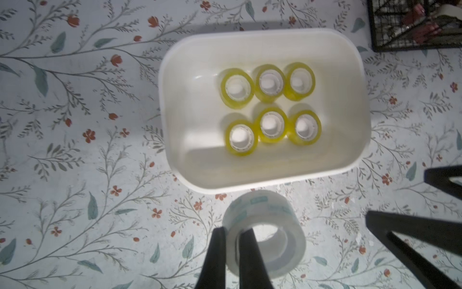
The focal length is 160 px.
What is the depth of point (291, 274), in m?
0.249
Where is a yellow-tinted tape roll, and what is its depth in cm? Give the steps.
Location: (302, 140)
Edges: (288, 127), (321, 127)
Span in the image = 321 - 288 = 33 px
True span ~ 5.0 cm
Distance = focal length * true span / span in the image = 160 * 5.0 / 33 = 24.2 cm
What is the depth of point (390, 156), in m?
0.274
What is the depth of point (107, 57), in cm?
22.9
